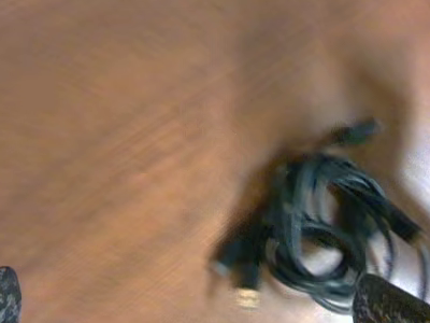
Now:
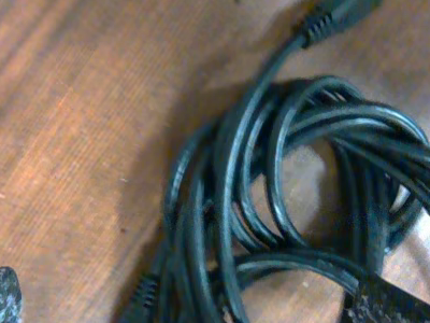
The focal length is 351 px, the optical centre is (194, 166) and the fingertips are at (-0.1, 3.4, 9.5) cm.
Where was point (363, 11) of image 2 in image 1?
[364, 140]
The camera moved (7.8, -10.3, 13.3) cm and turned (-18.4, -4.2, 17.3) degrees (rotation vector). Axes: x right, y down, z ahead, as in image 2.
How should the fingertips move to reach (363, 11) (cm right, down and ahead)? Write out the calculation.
Match in image 1: (364, 140)
Lens distortion: small
Corrected for the turn = (364, 140) rotated by (18.4, 4.2, -17.3) degrees = (381, -46)
Disparity in y = -46 − 11 = -57 px
Pixels from centre = -46 − 166 = -212 px
Depth = (focal length × move down − pixels from centre × move ahead) ÷ disparity = (351 × (-10.3) − (-212) × 13.3) ÷ (-57) = (-3615.3 − (-2819.6)) ÷ (-57) = -795.7 ÷ (-57) = 14.0 cm
Right of the camera ≈ 6.9 cm
Down from the camera ≈ -6.3 cm
Offset = (right, down, depth) − fingertips = (6.9, -6.3, 14.0) − (-0.1, 3.4, 9.5) = (7.0, -9.7, 4.5) cm
Is that point where the fingertips would close? no
